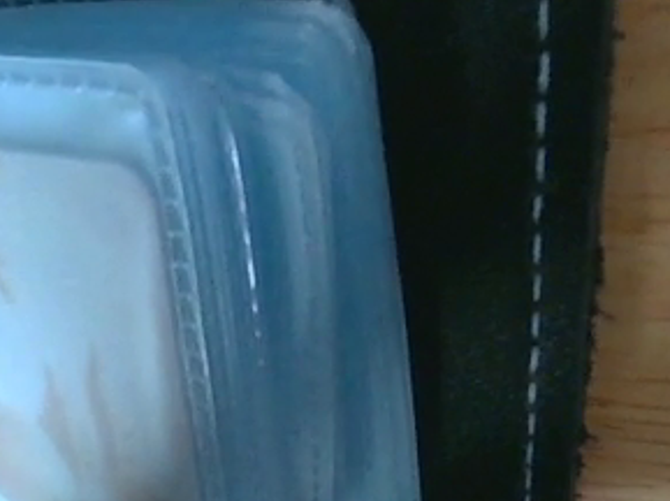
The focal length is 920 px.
Question: How far from the camera would you say the surface at (508, 367) is? A rough figure will do.
Answer: 7 cm

Question: Give the depth of the surface at (188, 270) relative to the camera. A rough figure will do.
Answer: 6 cm

Question: Under 3 cm from the camera, the surface at (232, 481)? Answer yes or no.
Answer: no

Question: The surface at (249, 360) is less than 15 cm from camera, true? Answer yes or no.
Answer: yes

Question: What's the 3D distance the surface at (40, 458) to the surface at (126, 344)? A rough figure will do.
Answer: 2 cm

Question: From the camera, how far is the surface at (627, 114)? A rough figure will do.
Answer: 6 cm

Question: Depth of the surface at (40, 458) from the viewer? A rough figure will do.
Answer: 8 cm

Question: Estimate depth: the surface at (126, 344). A rough figure will do.
Answer: 6 cm

